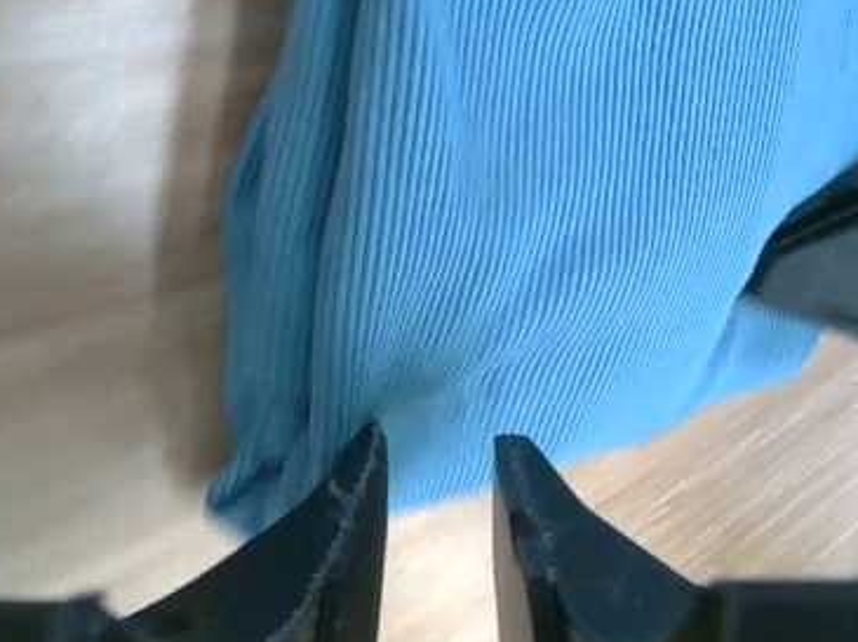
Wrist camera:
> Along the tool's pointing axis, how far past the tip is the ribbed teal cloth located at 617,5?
5.1 centimetres
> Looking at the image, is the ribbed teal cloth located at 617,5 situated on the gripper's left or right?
right
